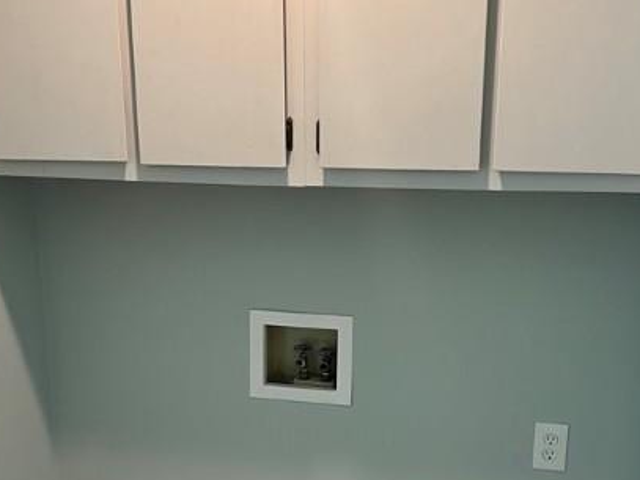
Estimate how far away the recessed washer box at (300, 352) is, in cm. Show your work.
Opposite edges: (249, 358), (353, 358)
Real span ~ 25.9 cm
Apparent span = 353 - 249 = 104 px
Focal length ~ 840 px
Depth = focal length * real span / apparent span = 840 * 25.9 / 104 = 209.2 cm
